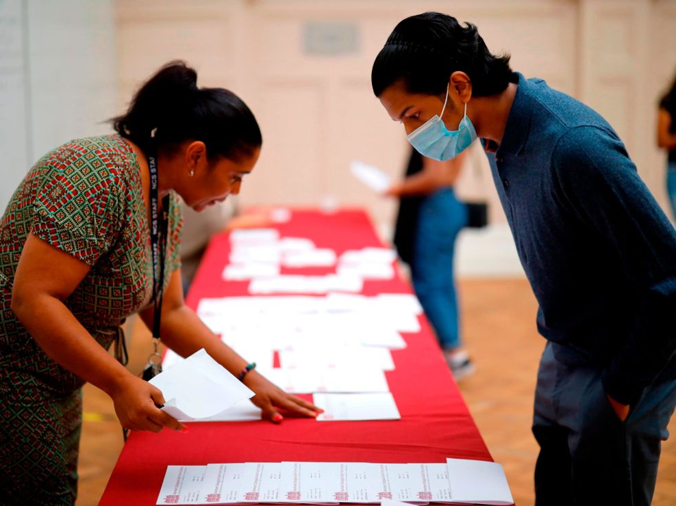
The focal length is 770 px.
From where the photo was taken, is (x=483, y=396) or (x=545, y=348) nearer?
(x=545, y=348)

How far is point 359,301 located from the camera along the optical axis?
9.42ft

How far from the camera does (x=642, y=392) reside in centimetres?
149

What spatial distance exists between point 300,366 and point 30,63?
7.23 feet

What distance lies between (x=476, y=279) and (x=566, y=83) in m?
2.06

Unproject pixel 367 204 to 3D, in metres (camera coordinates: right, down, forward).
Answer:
(0.28, -0.46, 7.21)

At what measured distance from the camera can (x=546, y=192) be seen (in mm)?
1405

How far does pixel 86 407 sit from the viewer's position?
3.63m

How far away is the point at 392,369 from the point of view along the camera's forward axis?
2.12 m

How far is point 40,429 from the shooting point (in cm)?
155

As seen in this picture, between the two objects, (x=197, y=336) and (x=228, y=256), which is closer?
(x=197, y=336)

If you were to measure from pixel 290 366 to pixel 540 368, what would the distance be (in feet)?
2.24

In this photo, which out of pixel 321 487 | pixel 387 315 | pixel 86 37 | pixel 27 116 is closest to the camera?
pixel 321 487

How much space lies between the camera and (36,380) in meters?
1.54

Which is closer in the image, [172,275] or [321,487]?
[321,487]

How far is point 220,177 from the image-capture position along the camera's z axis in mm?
1646

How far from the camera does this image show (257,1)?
270 inches

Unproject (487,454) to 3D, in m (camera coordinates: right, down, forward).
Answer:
(0.31, 0.42, 1.60)

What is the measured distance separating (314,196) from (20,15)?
4.08m

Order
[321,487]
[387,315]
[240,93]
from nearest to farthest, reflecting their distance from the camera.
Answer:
1. [321,487]
2. [387,315]
3. [240,93]

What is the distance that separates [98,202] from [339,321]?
1.31 meters

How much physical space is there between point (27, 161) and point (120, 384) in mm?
2359

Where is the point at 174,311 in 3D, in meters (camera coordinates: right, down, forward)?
(-0.40, 0.14, 1.87)
